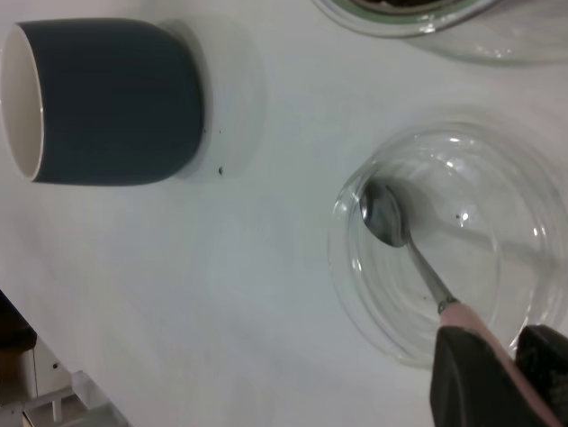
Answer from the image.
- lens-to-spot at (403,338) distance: 22.4 cm
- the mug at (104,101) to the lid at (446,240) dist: 17.5 cm
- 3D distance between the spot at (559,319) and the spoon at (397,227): 6.2 cm
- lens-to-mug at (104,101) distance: 27.0 cm
